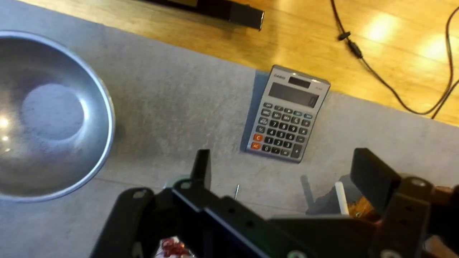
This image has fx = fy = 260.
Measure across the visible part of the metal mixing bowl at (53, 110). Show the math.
Actual span ≈ 18.1 cm
Opposite edges: (57, 43), (57, 197)
Span in the image = 197 - 43 = 154 px
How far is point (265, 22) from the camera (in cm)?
44.4
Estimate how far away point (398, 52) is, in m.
0.509
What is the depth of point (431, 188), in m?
0.112
